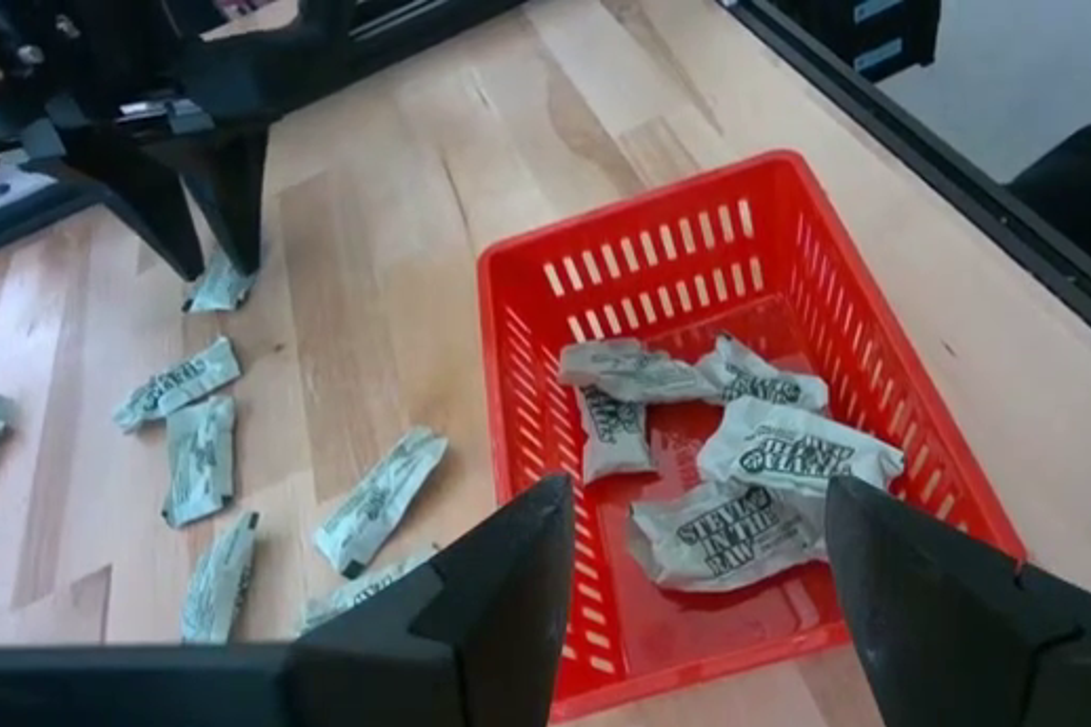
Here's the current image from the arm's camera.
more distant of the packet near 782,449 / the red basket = red basket
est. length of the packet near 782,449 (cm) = 5.6
